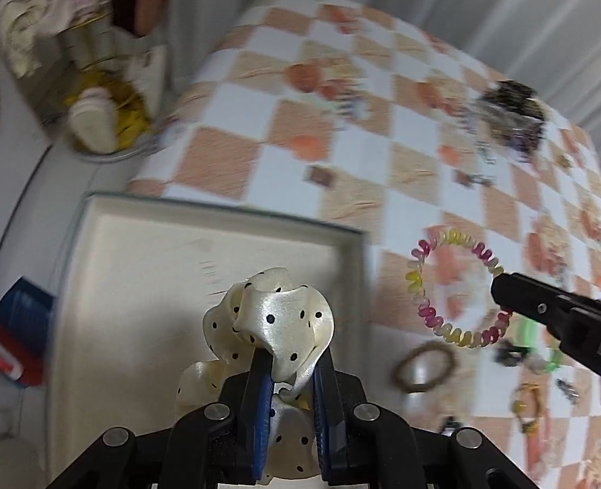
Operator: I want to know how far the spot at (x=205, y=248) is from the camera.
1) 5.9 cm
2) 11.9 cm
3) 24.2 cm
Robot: 3)
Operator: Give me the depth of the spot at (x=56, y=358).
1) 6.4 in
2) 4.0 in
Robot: 1)
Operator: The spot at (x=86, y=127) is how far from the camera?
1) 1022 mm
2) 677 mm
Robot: 2)
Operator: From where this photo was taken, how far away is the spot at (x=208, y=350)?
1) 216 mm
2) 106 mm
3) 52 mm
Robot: 1)
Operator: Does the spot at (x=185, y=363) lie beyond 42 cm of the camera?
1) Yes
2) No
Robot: 2)
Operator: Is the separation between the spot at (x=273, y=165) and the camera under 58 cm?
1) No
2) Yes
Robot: 2)
